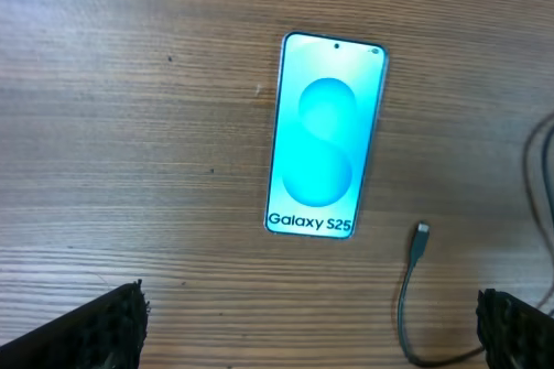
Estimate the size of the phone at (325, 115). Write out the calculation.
True size ≈ 14.4 cm
Edges: (310, 234), (336, 38)
Size in pixels = sqrt((336 - 310)^2 + (234 - 38)^2) = 198 px
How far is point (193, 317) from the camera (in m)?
0.31
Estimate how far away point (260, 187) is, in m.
0.27
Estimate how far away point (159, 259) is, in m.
0.28
